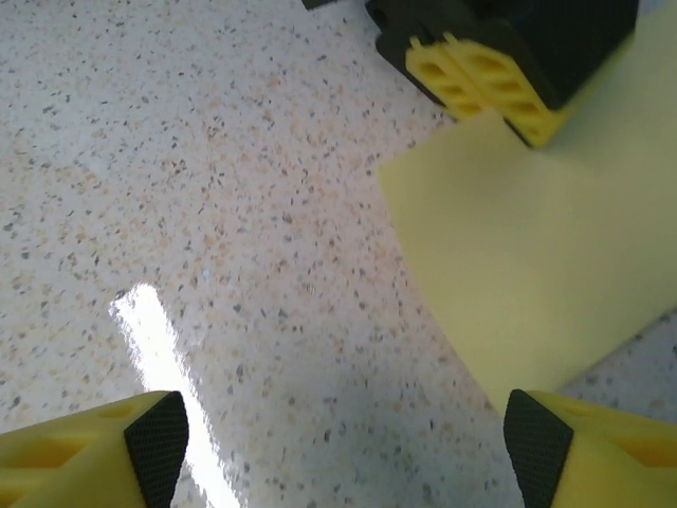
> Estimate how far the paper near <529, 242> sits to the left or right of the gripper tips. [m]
It comes to 0.069 m right.
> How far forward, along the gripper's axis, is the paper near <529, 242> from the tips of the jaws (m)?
About 0.073 m.
